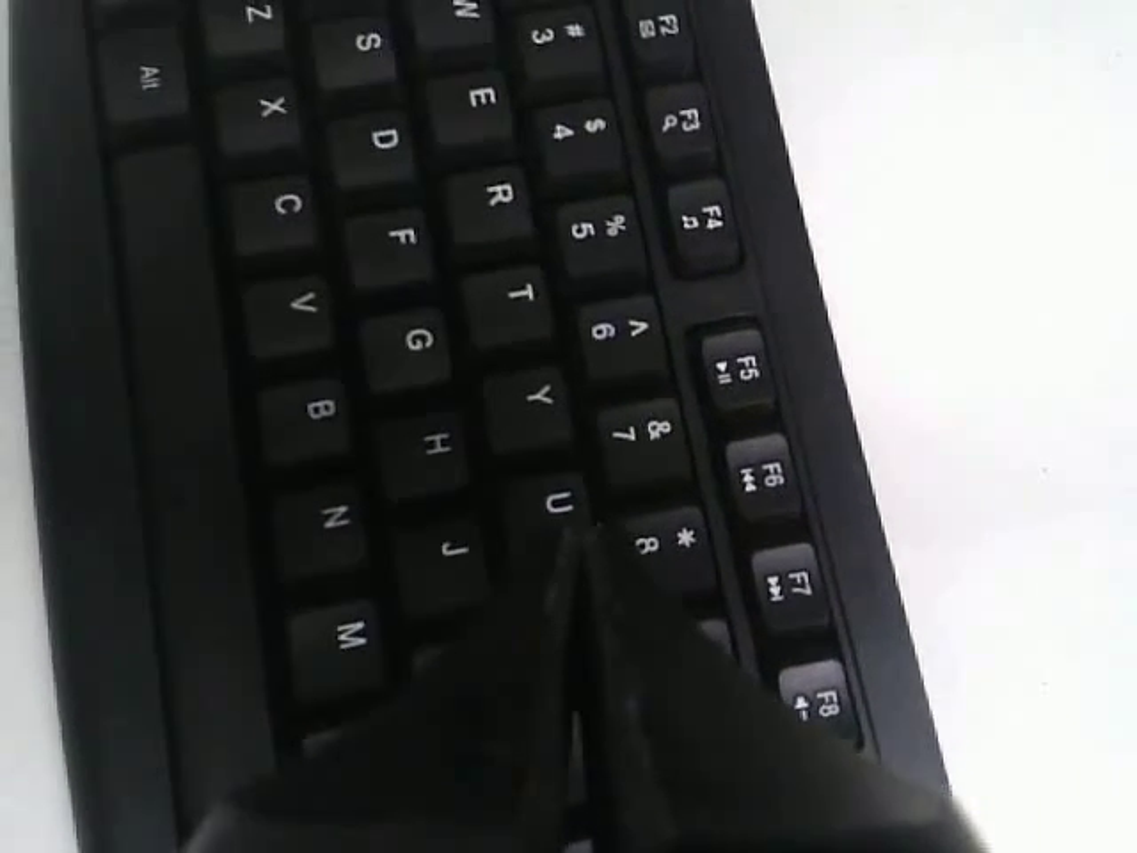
What distance is there between the key at pixel [526, 404] and the space bar at pixel [183, 409]? Answer: 5.9 centimeters
Estimate the key at pixel [526, 404]'s real width, not how big it looks in the image. Answer: 1.5 centimeters
If I'm looking through this camera, how far away is the space bar at pixel [183, 409]? Answer: 15.2 centimeters
